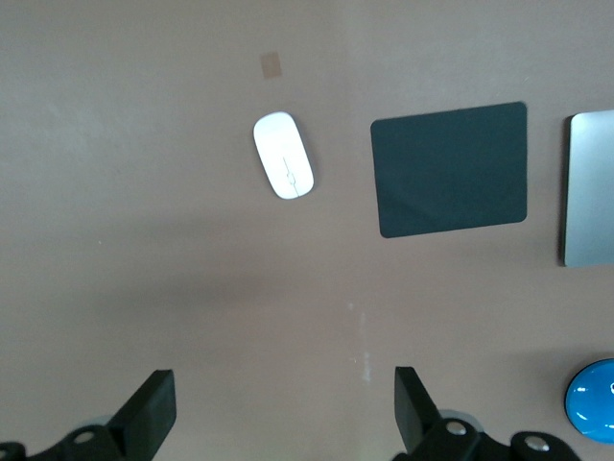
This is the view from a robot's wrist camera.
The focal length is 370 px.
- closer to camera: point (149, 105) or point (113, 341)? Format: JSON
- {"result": "point (149, 105)"}
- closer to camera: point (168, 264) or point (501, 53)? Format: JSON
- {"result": "point (501, 53)"}
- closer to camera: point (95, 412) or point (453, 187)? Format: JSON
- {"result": "point (453, 187)"}
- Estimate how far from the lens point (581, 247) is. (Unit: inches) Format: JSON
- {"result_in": 20.6}
